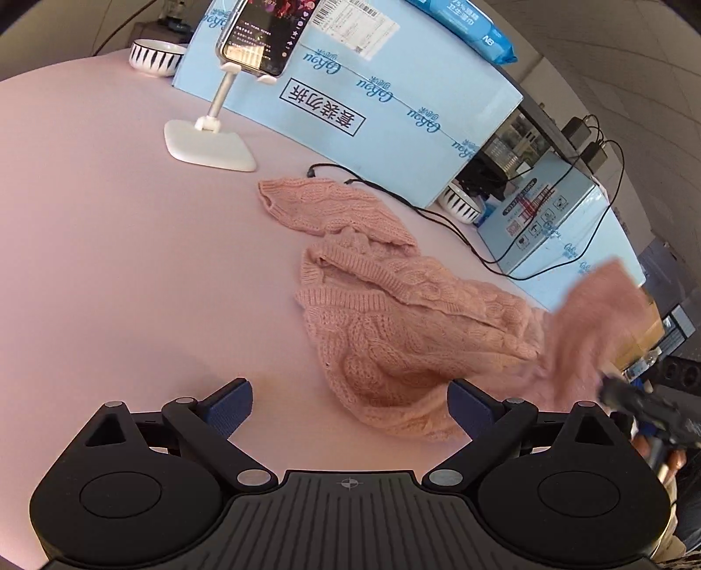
the pink table at x=109, y=262 z distance from camera: 15.1 centimeters.
the white stand at x=210, y=145 or the spot at pixel x=593, y=218 farther away: The spot at pixel x=593, y=218.
the spot at pixel x=418, y=201 z-depth: 51.5 centimeters.
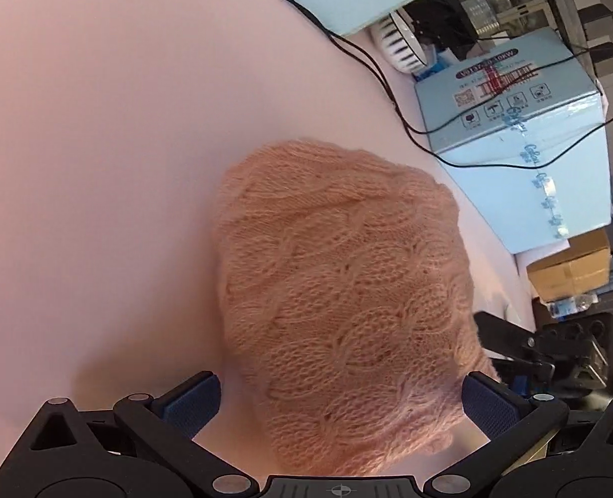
the spot at pixel x=436, y=413 z distance from camera: 13.2 centimeters.
the pale pink desk at x=67, y=164 or the spot at pixel x=452, y=456 farther away: The spot at pixel x=452, y=456.
the spot at pixel x=587, y=86 z-depth: 36.8 centimeters.
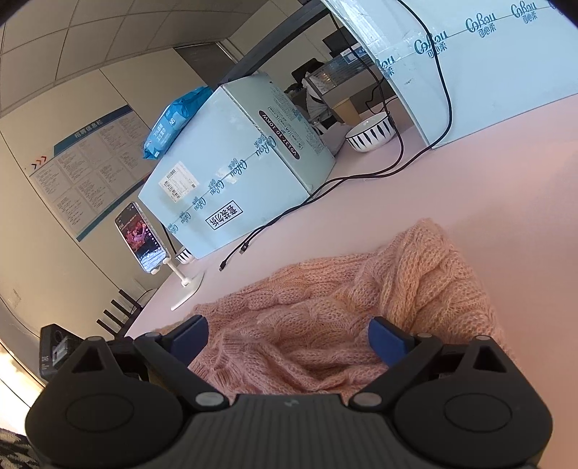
the spot at pixel x=96, y=412 z distance from camera: 4.1 centimeters.
the spot at pixel x=257, y=76 or the white stand at x=189, y=290 farther away: The white stand at x=189, y=290.
the spot at pixel x=323, y=253 z-depth: 32.7 centimeters.
